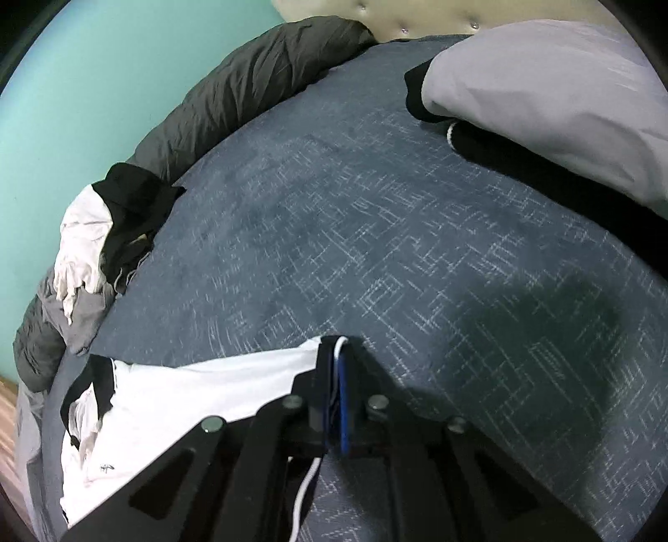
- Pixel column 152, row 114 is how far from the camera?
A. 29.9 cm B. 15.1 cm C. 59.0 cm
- C.
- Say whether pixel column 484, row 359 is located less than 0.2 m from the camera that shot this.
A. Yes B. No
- A.
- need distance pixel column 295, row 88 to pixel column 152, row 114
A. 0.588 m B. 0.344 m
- A.
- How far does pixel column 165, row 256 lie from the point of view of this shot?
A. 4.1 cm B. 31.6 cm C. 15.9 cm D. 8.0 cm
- B.
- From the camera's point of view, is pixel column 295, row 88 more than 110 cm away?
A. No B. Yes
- A.
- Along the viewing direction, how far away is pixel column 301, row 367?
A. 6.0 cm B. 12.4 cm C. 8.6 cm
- B.
